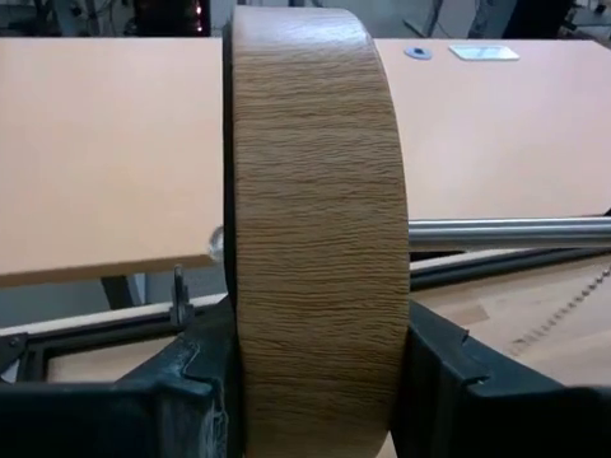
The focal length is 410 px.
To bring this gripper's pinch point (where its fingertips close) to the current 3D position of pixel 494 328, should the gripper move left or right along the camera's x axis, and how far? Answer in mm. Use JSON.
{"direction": "right", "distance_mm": 217}

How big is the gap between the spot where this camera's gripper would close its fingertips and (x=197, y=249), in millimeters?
454

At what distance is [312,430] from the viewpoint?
0.085m

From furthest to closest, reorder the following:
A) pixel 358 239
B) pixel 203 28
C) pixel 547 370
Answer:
pixel 203 28, pixel 547 370, pixel 358 239

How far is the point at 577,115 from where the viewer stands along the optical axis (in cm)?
97.3

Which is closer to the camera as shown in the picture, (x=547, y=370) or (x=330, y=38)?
(x=330, y=38)

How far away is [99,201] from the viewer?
1.893 feet

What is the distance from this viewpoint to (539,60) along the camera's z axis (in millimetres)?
1204

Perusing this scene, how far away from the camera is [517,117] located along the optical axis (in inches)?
36.34

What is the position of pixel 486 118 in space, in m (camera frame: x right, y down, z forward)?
(0.383, -0.234, 0.900)

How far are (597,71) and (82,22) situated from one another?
2.787 metres

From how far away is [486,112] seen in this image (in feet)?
3.019

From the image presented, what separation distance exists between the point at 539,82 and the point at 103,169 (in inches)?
41.59

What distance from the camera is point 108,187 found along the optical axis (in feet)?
1.971

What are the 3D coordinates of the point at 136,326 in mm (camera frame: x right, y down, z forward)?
(-174, 100, 413)

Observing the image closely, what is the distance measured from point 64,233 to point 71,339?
0.629 ft

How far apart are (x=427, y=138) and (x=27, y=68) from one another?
0.837 meters

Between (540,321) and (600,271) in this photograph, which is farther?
(600,271)

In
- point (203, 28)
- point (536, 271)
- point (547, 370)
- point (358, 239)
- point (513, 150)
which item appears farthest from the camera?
point (203, 28)

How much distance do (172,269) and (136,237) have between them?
67 mm

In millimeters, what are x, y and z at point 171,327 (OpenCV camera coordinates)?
(-139, 102, 416)

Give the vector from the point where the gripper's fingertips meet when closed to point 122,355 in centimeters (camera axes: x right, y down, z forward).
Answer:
(-18.8, 10.8, 29.3)

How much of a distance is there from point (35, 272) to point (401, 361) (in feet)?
1.747

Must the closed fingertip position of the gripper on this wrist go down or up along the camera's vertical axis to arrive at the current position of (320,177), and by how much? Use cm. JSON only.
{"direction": "up", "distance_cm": 3.0}

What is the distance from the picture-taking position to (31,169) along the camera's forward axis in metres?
0.607

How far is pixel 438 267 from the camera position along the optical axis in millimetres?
542

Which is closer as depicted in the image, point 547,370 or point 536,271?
point 547,370
